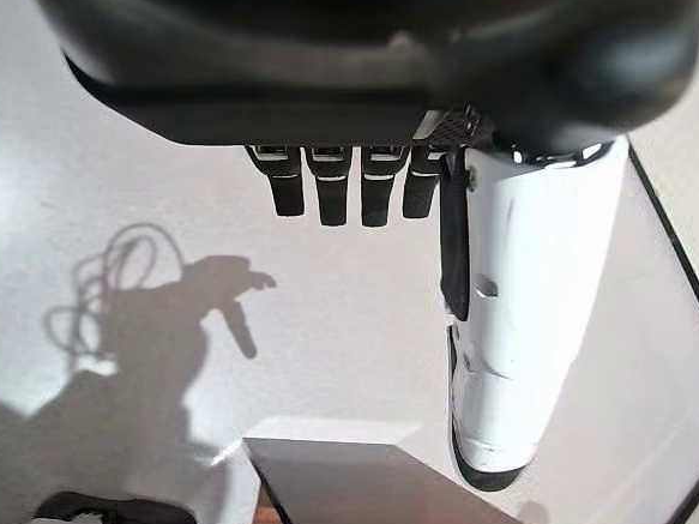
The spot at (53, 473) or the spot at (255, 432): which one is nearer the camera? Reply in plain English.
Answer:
Between the spot at (53, 473) and the spot at (255, 432), the one closer to the camera is the spot at (53, 473).
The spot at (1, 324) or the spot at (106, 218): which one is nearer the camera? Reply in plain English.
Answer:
Between the spot at (1, 324) and the spot at (106, 218), the one closer to the camera is the spot at (1, 324).
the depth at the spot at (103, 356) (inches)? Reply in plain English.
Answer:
The estimated depth of the spot at (103, 356) from the camera is 22 inches.
